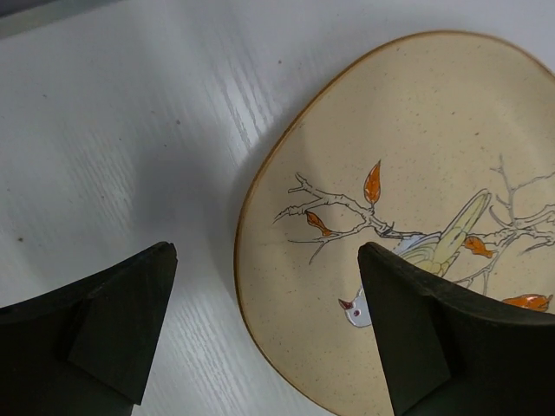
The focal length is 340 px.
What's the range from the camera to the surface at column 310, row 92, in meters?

0.159 m.

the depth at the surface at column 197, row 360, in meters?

0.176 m.

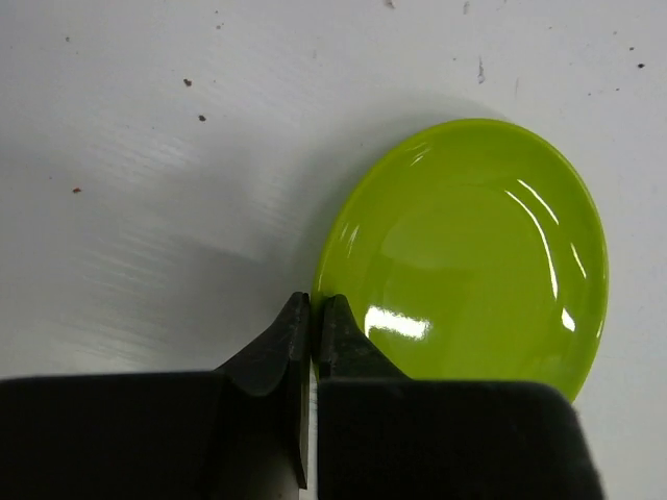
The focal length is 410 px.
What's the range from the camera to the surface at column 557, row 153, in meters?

0.167 m.

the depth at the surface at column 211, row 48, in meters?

0.139 m.

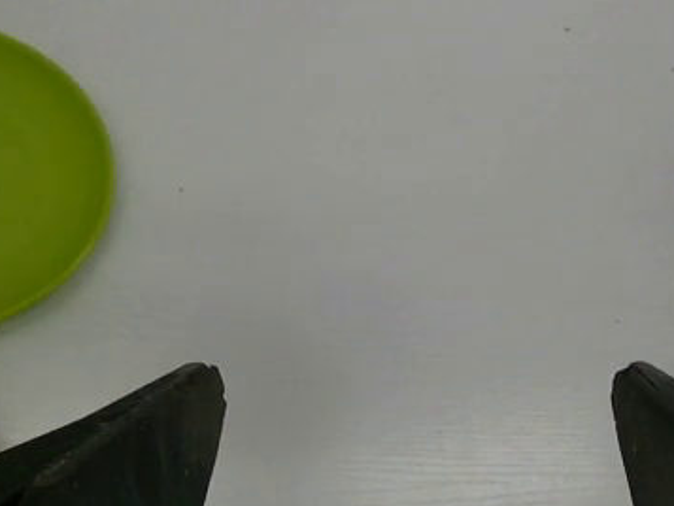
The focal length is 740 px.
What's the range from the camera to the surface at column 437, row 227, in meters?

0.404 m.

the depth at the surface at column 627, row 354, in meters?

0.402 m.

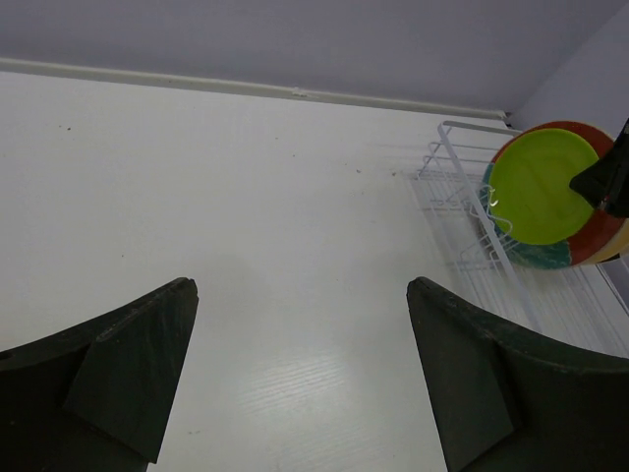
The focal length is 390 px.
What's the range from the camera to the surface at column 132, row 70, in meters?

0.566 m.

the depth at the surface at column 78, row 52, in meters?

0.522 m.

